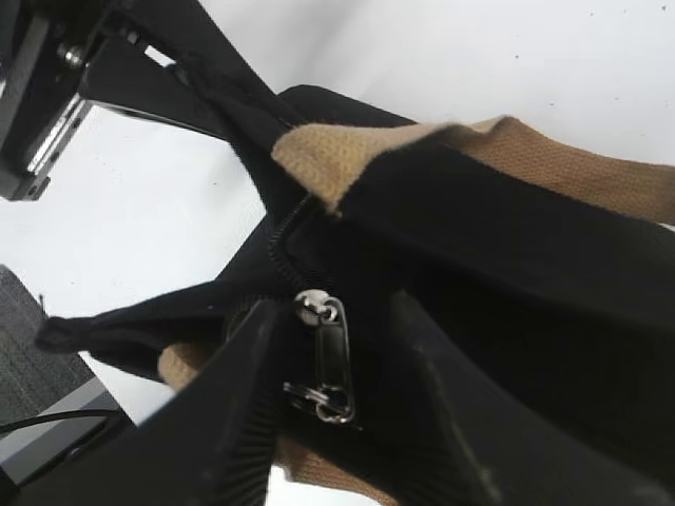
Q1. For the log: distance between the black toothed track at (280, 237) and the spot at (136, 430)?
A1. 2.6 inches

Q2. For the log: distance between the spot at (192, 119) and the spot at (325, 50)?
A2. 6.9 inches

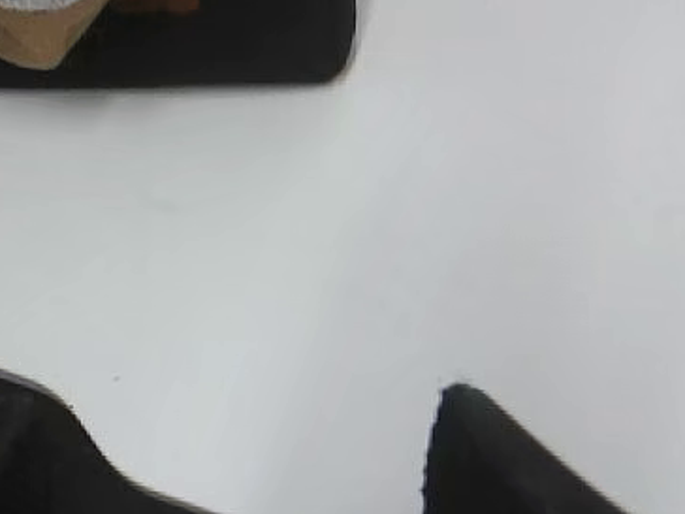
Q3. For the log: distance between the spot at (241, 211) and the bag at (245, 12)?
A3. 3.2 inches

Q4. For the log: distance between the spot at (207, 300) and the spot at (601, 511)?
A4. 11.4 inches

